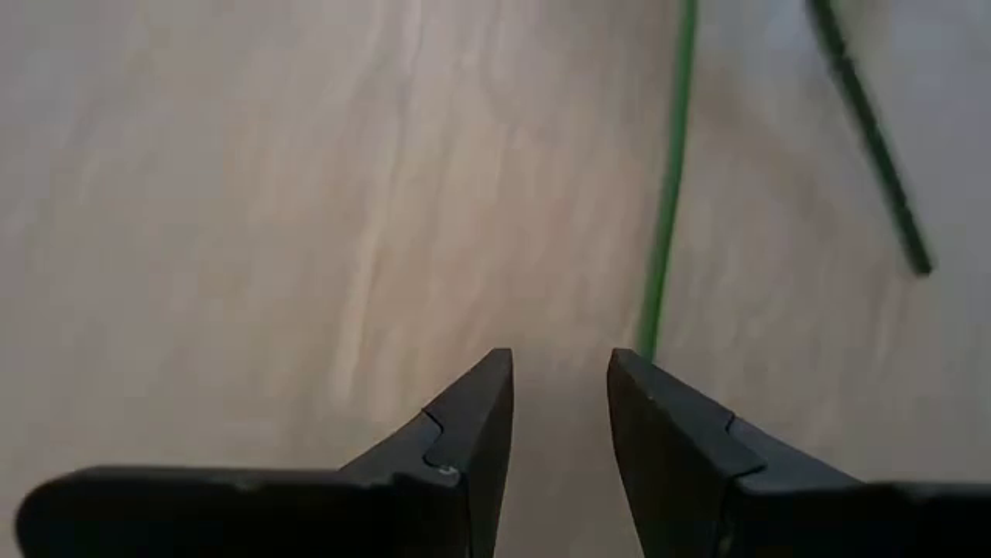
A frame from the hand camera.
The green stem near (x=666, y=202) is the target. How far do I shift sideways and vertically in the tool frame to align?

Right: 34 millimeters, up: 30 millimeters

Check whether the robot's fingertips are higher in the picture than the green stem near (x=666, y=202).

No

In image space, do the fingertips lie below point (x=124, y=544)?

No

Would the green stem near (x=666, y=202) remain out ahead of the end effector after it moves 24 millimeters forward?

Yes

